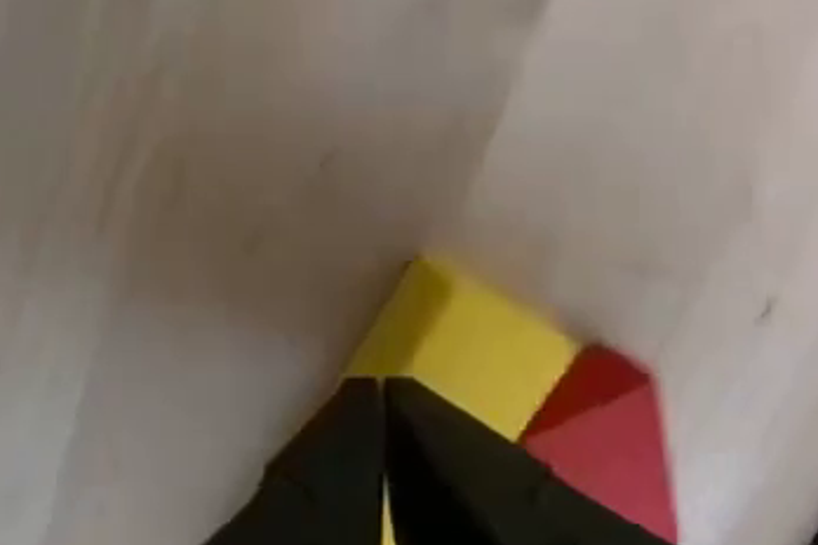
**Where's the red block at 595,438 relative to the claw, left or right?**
Right.

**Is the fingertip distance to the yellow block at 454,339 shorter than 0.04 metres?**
Yep.

